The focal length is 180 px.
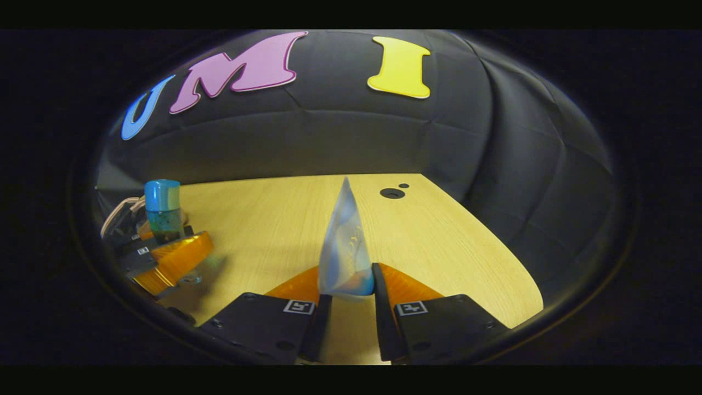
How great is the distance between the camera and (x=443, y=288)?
160 millimetres

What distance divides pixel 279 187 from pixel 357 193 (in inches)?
7.85

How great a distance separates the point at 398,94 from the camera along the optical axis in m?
0.34

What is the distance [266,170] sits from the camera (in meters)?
0.43

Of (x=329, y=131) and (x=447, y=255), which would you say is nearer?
(x=447, y=255)

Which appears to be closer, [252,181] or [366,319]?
[366,319]

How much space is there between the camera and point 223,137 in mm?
330

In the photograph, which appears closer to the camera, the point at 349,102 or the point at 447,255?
the point at 447,255

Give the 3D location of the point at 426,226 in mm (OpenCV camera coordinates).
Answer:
(126, 47, 274)

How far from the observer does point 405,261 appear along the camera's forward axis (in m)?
0.21

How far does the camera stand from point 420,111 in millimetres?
370

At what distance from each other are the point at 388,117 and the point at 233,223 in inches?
17.07

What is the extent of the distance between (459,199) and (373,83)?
0.54m

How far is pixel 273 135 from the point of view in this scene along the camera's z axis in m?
0.36

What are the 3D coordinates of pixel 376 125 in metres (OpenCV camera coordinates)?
(0.061, -0.211, 0.387)

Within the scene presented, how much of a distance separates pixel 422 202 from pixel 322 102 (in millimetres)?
333

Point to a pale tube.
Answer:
[345, 247]

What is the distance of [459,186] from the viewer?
21.21 inches
